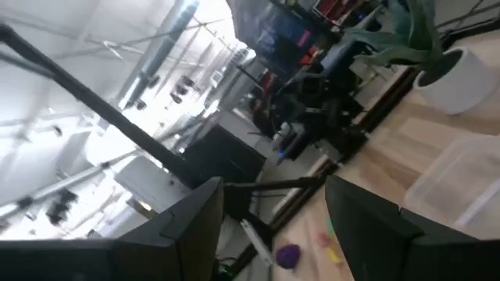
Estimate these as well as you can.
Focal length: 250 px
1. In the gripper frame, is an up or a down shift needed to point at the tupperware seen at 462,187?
To aim directly at the tupperware seen at 462,187, the end effector must shift, in its own frame, down.
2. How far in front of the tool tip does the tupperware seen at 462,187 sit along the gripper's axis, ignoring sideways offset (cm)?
About 20.3 cm, forward only.
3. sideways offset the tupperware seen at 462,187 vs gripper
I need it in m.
0.276 m right to line up with the tupperware seen at 462,187.
